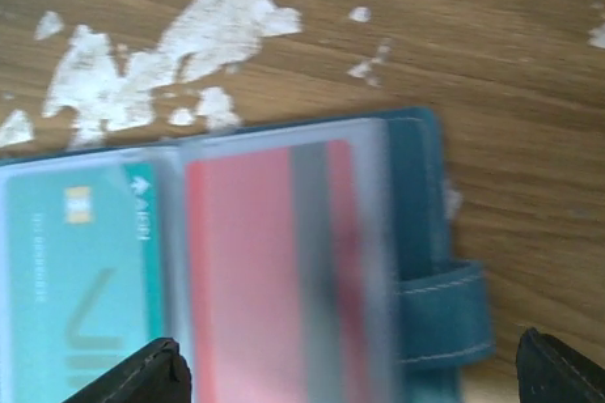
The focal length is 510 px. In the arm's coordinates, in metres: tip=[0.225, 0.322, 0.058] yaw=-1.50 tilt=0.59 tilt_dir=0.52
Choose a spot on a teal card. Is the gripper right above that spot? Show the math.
Teal card: pixel (75, 268)
Where the gripper would land: (391, 333)
Gap right in the image ≈ -0.096 m
Gap up in the image ≈ 0.015 m
Image right, in the arm's axes = (cos(yaw), sin(yaw)) = (cos(-1.50), sin(-1.50)) = (0.071, -0.997)
Image up, in the arm's axes = (-sin(yaw), cos(yaw)) = (0.997, 0.071)
Move = gap right · image right + gap up · image up = -0.096 · (0.071, -0.997) + 0.015 · (0.997, 0.071) = (0.008, 0.097) m
Goal = tip + move = (0.225, 0.322) + (0.008, 0.097) = (0.233, 0.419) m
Length of the move = √(0.008² + 0.097²) = 0.097 m
Lined up (within 0.02 m)? 0.097 ≥ 0.02, so no
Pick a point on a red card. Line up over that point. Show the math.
Red card: pixel (265, 268)
Where the gripper would land: (391, 333)
Gap right in the image ≈ -0.033 m
Gap up in the image ≈ 0.015 m
Image right, in the arm's axes = (cos(yaw), sin(yaw)) = (cos(-1.50), sin(-1.50)) = (0.071, -0.997)
Image up, in the arm's axes = (-sin(yaw), cos(yaw)) = (0.997, 0.071)
Move = gap right · image right + gap up · image up = -0.033 · (0.071, -0.997) + 0.015 · (0.997, 0.071) = (0.013, 0.034) m
Goal = tip + move = (0.225, 0.322) + (0.013, 0.034) = (0.238, 0.356) m
Length of the move = √(0.013² + 0.034²) = 0.036 m
Lined up before the move (within 0.02 m)? 0.036 ≥ 0.02, so no
